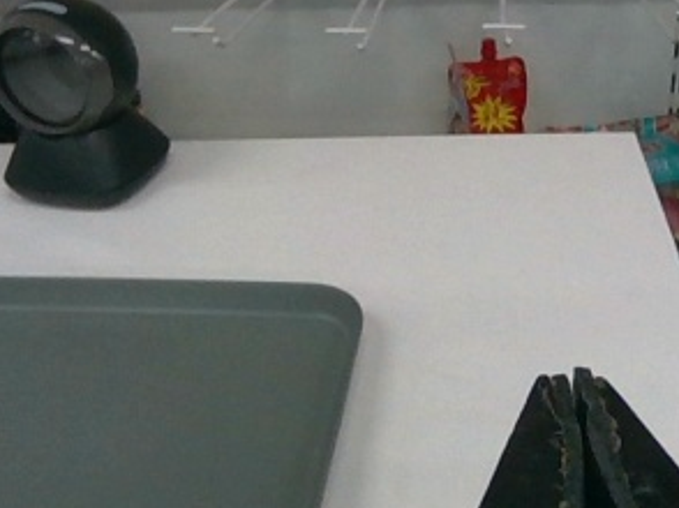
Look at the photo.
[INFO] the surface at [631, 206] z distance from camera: 60.5 cm.
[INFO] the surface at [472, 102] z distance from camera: 109.0 cm.
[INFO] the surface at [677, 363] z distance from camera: 47.4 cm.
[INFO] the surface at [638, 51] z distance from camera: 109.2 cm.
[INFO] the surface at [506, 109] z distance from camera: 109.5 cm.
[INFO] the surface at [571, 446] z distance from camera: 8.5 cm.
